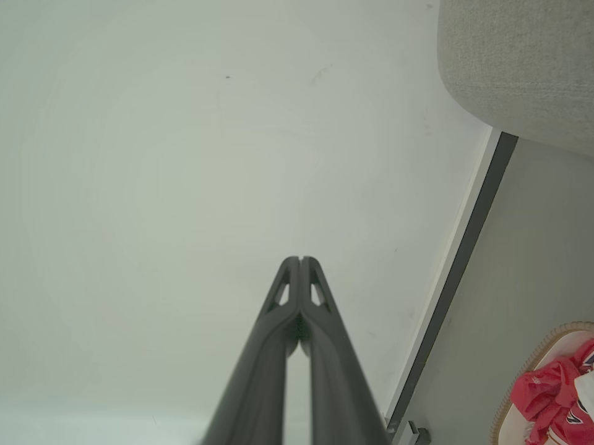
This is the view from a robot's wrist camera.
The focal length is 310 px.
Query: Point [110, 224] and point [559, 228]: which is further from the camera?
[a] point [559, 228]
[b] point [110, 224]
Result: b
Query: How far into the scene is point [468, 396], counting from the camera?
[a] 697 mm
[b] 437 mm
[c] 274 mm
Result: a
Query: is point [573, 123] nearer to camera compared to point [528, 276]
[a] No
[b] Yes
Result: b
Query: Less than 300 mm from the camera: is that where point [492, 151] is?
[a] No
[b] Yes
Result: a
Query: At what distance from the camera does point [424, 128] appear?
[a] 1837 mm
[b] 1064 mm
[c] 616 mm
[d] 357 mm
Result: c
